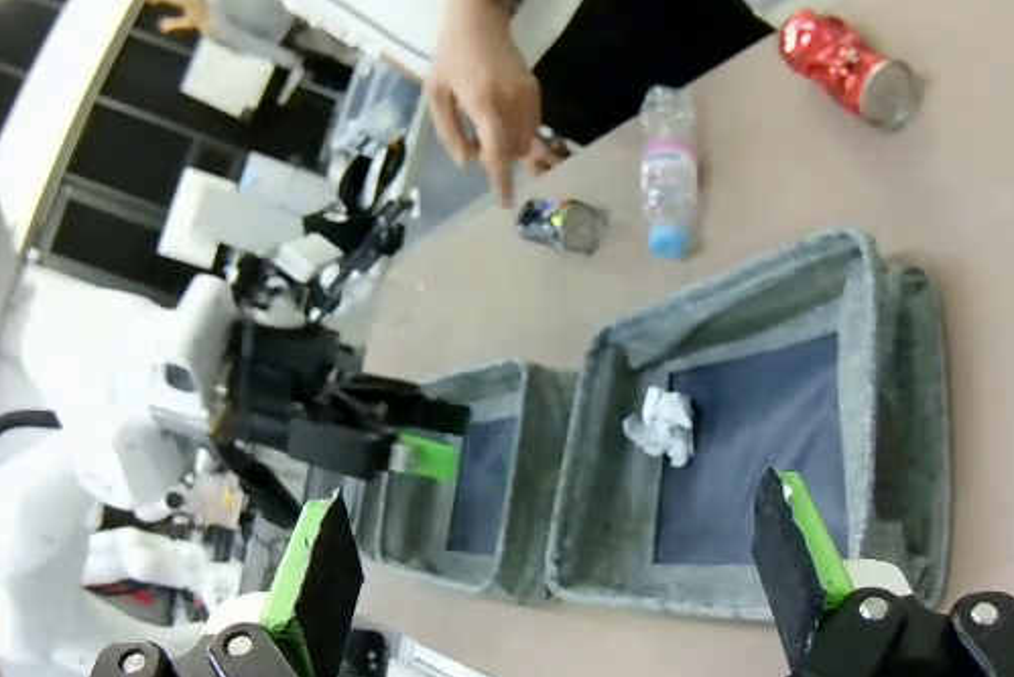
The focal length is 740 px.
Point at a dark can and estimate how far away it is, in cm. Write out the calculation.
Pixel: (559, 224)
Edges: (555, 248), (567, 199)
Size in pixels = sqrt((567 - 555)^2 + (248 - 199)^2) = 50 px
True size ≈ 5.3 cm
Depth = focal length * true size / size in pixels = 740 * 5.3 / 50 = 78.4 cm
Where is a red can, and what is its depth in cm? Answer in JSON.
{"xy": [850, 70], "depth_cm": 47.5}
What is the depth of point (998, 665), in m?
0.07
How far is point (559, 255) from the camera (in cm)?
83.7
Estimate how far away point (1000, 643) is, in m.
0.08
